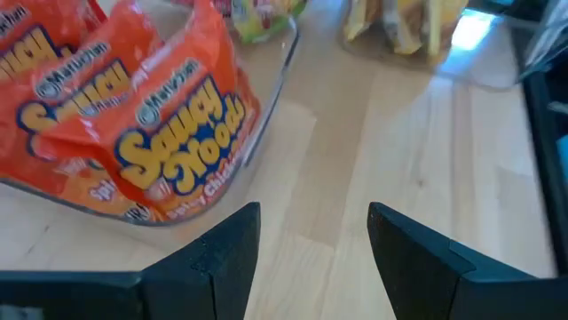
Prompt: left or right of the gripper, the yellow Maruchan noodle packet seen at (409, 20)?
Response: right

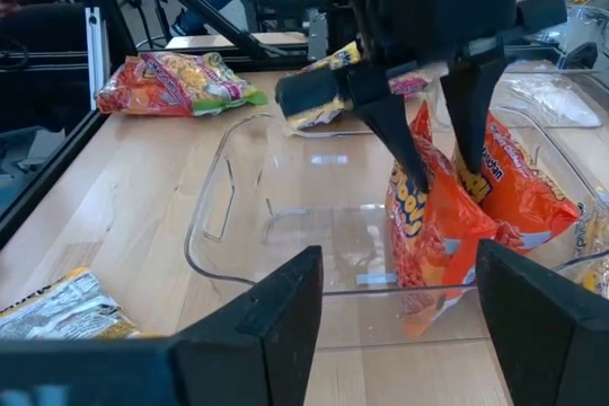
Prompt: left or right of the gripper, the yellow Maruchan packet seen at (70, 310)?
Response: left

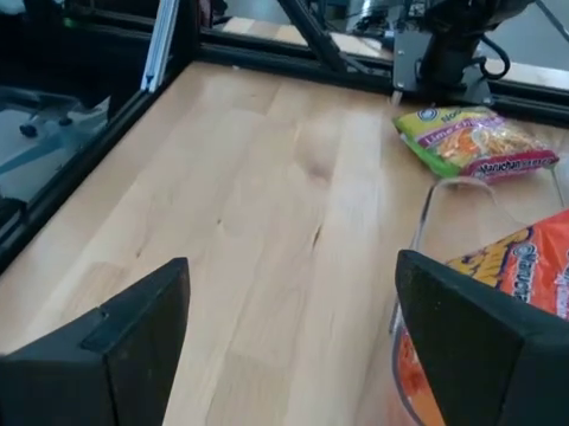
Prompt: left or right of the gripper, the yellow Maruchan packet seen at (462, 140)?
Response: right

